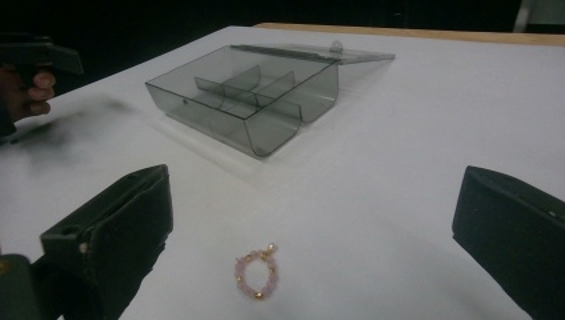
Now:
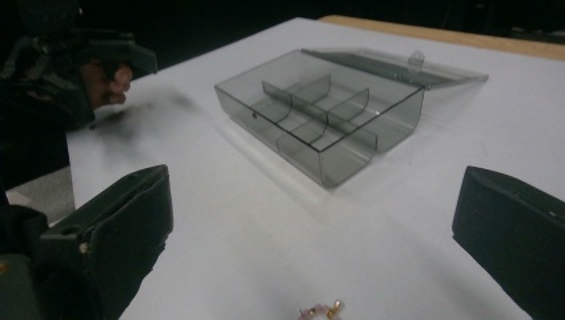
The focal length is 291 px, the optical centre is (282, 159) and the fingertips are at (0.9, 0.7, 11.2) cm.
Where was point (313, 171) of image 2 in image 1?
[245, 144]
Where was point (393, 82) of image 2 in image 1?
[311, 61]
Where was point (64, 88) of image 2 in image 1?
out of view
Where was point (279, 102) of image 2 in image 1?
[213, 94]
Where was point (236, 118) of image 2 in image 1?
[171, 113]
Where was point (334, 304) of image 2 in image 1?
[267, 247]
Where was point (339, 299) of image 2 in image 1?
[272, 243]
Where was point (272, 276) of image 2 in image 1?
[210, 238]
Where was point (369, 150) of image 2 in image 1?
[296, 121]
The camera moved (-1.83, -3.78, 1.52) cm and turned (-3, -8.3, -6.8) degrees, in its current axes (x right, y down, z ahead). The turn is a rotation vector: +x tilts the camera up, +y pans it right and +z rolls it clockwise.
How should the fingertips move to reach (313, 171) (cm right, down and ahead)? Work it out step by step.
In image 1: (245, 144)
Lens distortion: small
With the camera's turn undone = (245, 144) rotated by (3, 8.3, 6.8) degrees = (290, 127)
Parallax in y = 127 - 171 = -44 px
Pixels from centre = 127 - 159 = -32 px
Depth = (focal length * move down - pixels from centre * move ahead) / parallax = (291 * (-3.78) - (-32) * 1.52) / (-44) = (-1099.98 - (-48.64)) / (-44) = -1051.34 / (-44) = 23.9 cm
Right of the camera = (x - centre x) * depth / focal length = (313 - 282) * 23.9 / 291 = 2.5 cm
Down from the camera = (y - centre y) * depth / focal length = (171 - 159) * 23.9 / 291 = 1.0 cm
Offset = (right, down, depth) - fingertips = (2.5, 1.0, 23.9) - (0.9, 0.7, 11.2) = (1.6, 0.3, 12.7) cm
If I closed now, would that point be between the fingertips? no
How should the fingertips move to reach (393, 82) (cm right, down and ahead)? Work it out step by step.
In image 1: (311, 61)
Lens distortion: small
With the camera's turn undone = (311, 61) rotated by (3, 8.3, 6.8) degrees = (368, 48)
Parallax in y = 48 - 82 = -34 px
Pixels from centre = 48 - 159 = -111 px
Depth = (focal length * move down - pixels from centre * move ahead) / parallax = (291 * (-3.78) - (-111) * 1.52) / (-34) = (-1099.98 - (-168.72)) / (-34) = -931.26 / (-34) = 27.4 cm
Right of the camera ~ 10.6 cm
Down from the camera ~ -7.4 cm
Offset = (right, down, depth) - fingertips = (10.6, -7.4, 27.4) - (0.9, 0.7, 11.2) = (9.7, -8.1, 16.2) cm
If I closed now, would that point be between the fingertips? no
